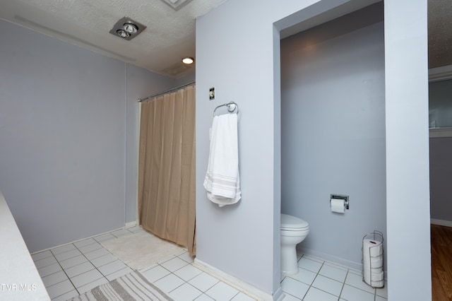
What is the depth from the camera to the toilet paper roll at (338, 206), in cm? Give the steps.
Edges: (338, 199), (338, 213)
Physical size across the line of sight ≈ 13.2 cm
Size in the image = 213 − 199 = 14 px
Focal length ≈ 200 px
Distance = focal length × physical size / size in the image = 200 × 13.2 / 14 = 188.6 cm
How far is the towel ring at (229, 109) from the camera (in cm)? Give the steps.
Edges: (213, 110), (238, 107)
Physical size across the line of sight ≈ 19.3 cm
Size in the image = √((238 − 213)² + (110 − 107)²) = 25 px
Distance = focal length × physical size / size in the image = 200 × 19.3 / 25 = 154.4 cm
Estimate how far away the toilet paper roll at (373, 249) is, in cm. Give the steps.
Edges: (362, 248), (382, 248)
Physical size across the line of sight ≈ 15.5 cm
Size in the image = 382 − 362 = 20 px
Distance = focal length × physical size / size in the image = 200 × 15.5 / 20 = 155.0 cm
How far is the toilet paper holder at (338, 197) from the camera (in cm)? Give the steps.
Edges: (330, 199), (348, 199)
Physical size across the line of sight ≈ 17.0 cm
Size in the image = 348 − 330 = 18 px
Distance = focal length × physical size / size in the image = 200 × 17.0 / 18 = 188.9 cm
